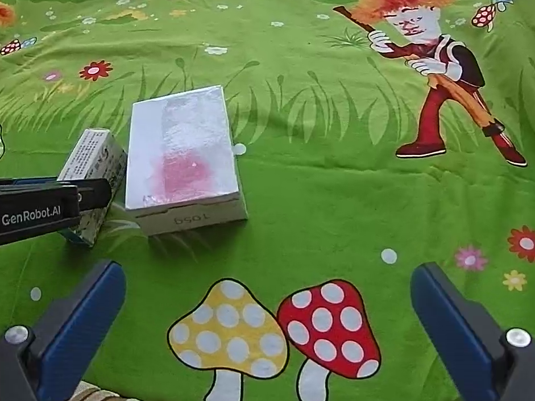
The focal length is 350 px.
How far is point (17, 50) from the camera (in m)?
0.370
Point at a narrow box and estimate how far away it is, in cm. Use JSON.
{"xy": [96, 157], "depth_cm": 20.6}
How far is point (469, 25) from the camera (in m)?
0.313
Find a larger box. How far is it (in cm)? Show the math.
Position in the image: (182, 154)
Edge pixels: (126, 172), (233, 152)
Size in pixels = √((233 - 126)² + (172 - 152)²) = 109 px
Actual size ≈ 6.5 cm
Distance = focal length × actual size / size in pixels = 350 × 6.5 / 109 = 20.9 cm
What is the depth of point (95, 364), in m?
0.158
